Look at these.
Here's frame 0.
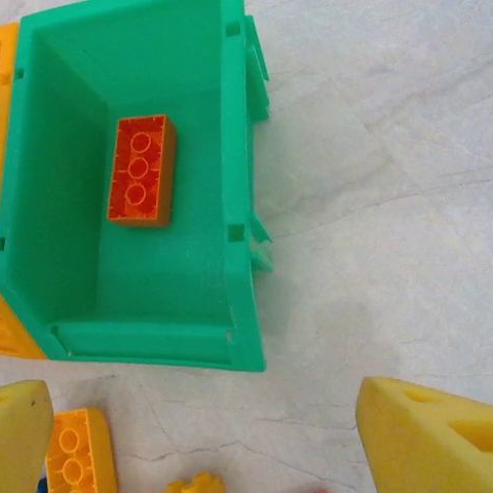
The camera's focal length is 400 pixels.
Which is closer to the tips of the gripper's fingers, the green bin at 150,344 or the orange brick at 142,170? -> The green bin
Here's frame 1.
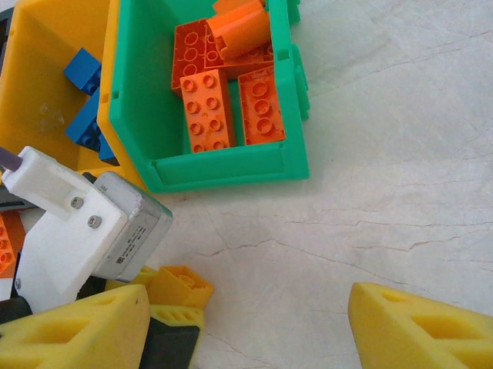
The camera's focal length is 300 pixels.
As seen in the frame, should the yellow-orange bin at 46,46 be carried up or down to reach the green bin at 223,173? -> Down
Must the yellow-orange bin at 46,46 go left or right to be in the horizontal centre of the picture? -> Right
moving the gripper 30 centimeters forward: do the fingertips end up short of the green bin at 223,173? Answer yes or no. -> No
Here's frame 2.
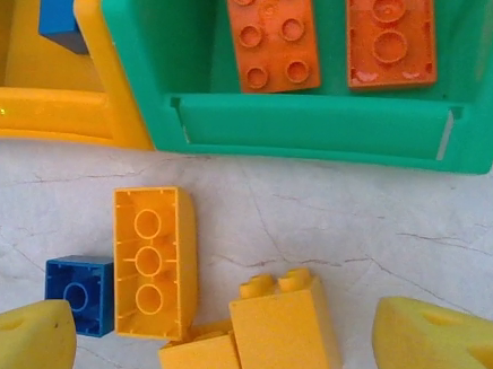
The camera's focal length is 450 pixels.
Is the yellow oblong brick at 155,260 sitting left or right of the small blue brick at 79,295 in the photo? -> Right
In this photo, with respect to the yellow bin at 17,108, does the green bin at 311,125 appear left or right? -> Right
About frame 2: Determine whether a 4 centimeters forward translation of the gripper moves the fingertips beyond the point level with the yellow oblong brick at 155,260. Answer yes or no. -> No
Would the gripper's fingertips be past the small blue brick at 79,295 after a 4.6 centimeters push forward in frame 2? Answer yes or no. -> No
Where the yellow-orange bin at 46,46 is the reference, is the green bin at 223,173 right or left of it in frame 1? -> Right
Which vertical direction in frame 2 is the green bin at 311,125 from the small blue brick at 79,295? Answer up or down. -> Up
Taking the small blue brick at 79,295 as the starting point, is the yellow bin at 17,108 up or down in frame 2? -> Up
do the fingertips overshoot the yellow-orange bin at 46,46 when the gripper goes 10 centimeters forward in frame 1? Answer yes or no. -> No
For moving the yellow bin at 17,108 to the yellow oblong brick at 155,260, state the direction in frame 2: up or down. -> Down
